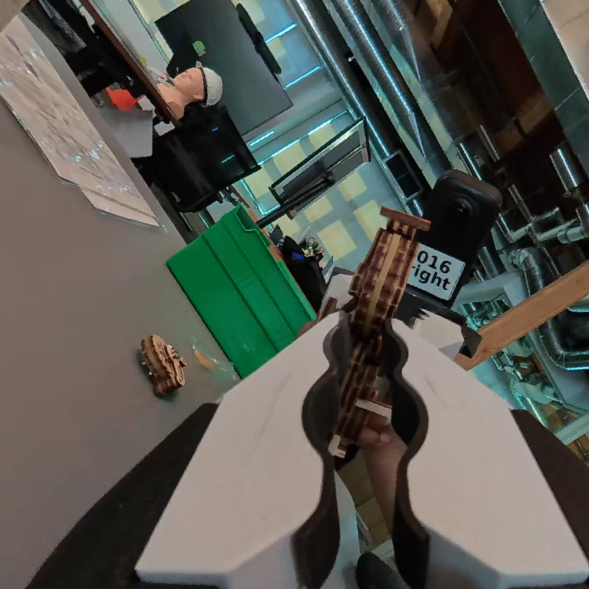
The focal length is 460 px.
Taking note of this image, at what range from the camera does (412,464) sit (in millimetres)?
75

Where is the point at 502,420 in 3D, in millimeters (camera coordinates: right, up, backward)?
(42, -25, -82)

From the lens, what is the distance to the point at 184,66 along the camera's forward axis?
11.616 ft

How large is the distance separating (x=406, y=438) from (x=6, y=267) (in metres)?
0.225

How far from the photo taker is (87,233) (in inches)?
15.08

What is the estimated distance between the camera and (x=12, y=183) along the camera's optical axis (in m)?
0.323

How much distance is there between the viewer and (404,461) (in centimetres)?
7.9

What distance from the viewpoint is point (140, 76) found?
8.888 feet

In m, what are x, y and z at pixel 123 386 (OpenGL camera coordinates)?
(-0.092, -0.056, -0.275)

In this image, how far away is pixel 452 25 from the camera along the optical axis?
14.527 ft

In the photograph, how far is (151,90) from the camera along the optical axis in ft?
9.441

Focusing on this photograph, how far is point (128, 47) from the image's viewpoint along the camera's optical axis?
272.9 centimetres

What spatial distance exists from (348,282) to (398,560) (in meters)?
0.155

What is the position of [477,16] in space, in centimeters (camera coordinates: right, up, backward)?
(162.4, 232.4, -407.9)
